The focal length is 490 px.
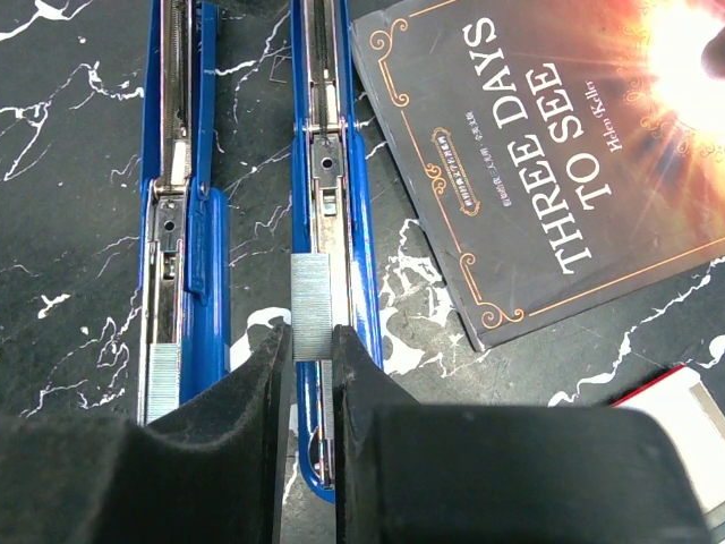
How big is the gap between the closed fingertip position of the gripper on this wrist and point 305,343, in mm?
5

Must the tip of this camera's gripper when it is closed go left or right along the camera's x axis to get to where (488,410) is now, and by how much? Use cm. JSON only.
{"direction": "right", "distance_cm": 2.4}

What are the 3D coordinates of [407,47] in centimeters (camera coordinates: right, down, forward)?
(1.8, -9.3, 20.3)

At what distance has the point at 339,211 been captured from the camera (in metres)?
0.19

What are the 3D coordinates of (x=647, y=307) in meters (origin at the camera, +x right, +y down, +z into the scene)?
(0.118, 0.015, 0.209)

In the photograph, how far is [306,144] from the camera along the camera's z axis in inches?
7.49

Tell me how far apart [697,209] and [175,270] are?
210 millimetres

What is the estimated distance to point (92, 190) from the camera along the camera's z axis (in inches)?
8.42

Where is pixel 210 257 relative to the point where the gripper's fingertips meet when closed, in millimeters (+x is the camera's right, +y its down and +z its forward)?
(-48, -25, 52)

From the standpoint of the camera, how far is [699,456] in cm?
19.8

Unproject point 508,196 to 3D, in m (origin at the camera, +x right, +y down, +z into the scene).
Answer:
(0.059, -0.031, 0.205)

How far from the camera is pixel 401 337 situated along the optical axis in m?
0.21

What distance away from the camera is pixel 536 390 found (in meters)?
0.20

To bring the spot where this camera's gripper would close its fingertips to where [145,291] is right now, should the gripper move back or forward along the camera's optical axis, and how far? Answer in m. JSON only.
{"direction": "forward", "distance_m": 0.030}

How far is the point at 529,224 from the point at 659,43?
3.79 inches

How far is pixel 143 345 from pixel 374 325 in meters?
0.09

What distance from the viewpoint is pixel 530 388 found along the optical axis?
0.667 ft

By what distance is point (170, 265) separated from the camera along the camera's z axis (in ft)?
0.60

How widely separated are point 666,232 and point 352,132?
0.13m

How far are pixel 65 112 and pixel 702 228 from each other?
281mm

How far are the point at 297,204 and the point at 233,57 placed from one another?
8.4 cm

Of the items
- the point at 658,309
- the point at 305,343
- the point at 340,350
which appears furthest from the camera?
the point at 658,309

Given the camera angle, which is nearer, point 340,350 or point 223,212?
point 340,350

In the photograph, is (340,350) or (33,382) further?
(33,382)

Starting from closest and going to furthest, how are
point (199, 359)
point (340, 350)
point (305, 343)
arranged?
point (340, 350) < point (305, 343) < point (199, 359)

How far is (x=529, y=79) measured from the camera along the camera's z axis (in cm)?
20.9
